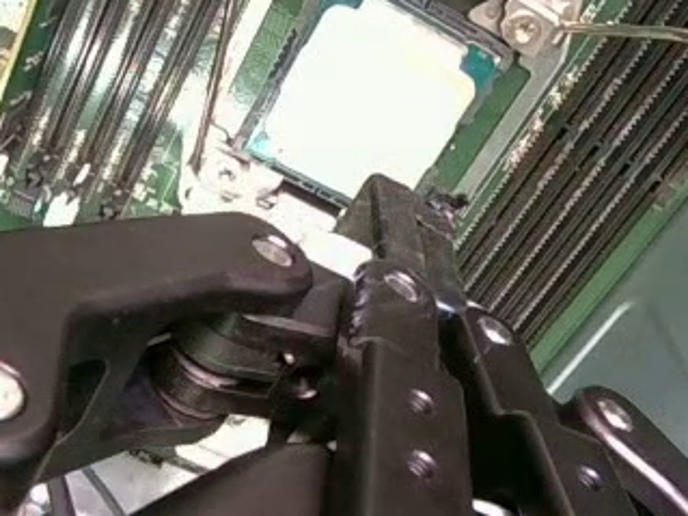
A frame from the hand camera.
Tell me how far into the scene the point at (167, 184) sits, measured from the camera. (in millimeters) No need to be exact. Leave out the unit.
234
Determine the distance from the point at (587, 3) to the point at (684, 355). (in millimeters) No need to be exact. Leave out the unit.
90
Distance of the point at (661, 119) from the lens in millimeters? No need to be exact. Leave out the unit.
222
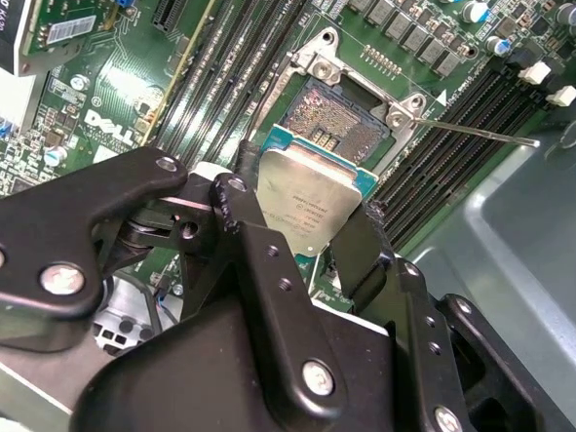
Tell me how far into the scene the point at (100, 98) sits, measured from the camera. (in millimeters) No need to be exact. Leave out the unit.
193
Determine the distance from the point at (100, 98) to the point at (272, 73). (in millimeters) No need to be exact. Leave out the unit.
89
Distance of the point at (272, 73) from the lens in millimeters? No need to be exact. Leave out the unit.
187
